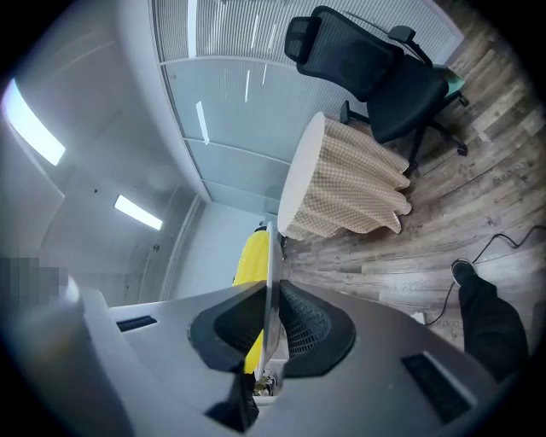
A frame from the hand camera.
Prompt: The spot at pixel x=227, y=247 nearer to the lens than the spot at pixel x=225, y=122?
Response: No

Prompt: what's the real distance the spot at pixel x=335, y=195 to the spot at pixel x=227, y=247
Response: Approx. 3.23 m

Prompt: How far away from the viewer does the spot at pixel x=302, y=278 sit?
Response: Approx. 1.90 m

Prompt: Verify: the spot at pixel x=335, y=195 has smaller depth from the camera than the spot at pixel x=209, y=156.
Response: Yes

Prompt: Say the depth of the spot at pixel x=293, y=247.
Response: Approx. 2.76 m

Prompt: Work out how far the spot at pixel x=206, y=163 is from the camera's viewpoint.
Response: Approx. 2.04 m

